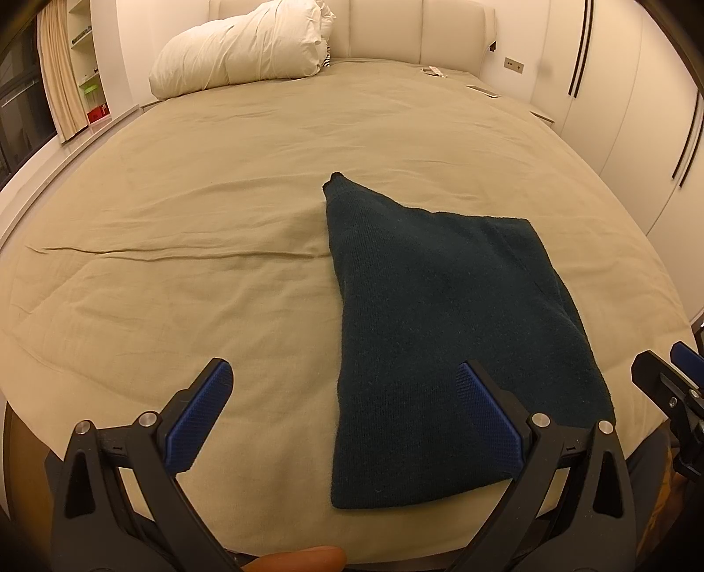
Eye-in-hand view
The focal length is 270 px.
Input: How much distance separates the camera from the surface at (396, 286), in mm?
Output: 218 millimeters
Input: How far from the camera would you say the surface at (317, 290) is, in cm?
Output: 28.9 centimeters
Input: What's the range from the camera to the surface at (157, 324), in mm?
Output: 255 millimeters
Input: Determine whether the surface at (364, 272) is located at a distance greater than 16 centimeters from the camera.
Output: yep
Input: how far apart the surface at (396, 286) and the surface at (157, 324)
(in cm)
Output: 26.1 centimeters
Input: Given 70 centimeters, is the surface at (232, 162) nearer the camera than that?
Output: yep
